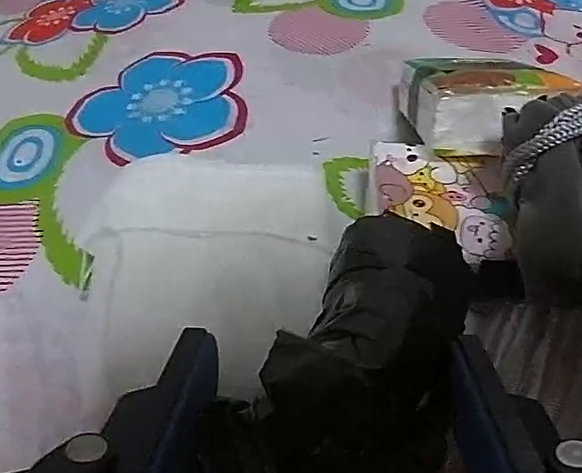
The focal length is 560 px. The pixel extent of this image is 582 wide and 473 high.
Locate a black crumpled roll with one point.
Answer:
[366, 334]

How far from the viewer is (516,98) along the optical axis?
0.164 m

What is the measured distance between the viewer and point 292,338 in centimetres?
10.3

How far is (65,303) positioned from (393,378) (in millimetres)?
119

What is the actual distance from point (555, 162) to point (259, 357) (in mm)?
87

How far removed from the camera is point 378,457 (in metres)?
0.100

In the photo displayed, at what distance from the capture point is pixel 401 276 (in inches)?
4.62

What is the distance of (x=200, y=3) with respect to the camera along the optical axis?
1.038 feet

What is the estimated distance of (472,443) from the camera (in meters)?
0.091

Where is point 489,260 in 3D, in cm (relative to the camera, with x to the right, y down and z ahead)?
(5.5, 0.7, 15.0)

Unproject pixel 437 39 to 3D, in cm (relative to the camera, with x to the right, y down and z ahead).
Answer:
(7.6, -10.2, 27.2)

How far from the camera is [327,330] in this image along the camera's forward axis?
0.111 metres

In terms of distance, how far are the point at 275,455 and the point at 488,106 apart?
125 mm

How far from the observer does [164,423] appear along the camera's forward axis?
0.280 feet

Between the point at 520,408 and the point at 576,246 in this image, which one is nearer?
the point at 520,408

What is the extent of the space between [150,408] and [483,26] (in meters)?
0.273

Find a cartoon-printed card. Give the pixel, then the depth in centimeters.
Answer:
(431, 188), 16.6 centimeters

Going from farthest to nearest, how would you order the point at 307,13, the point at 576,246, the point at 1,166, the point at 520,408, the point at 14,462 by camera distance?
the point at 307,13
the point at 1,166
the point at 14,462
the point at 576,246
the point at 520,408

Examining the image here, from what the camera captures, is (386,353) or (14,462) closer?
(386,353)
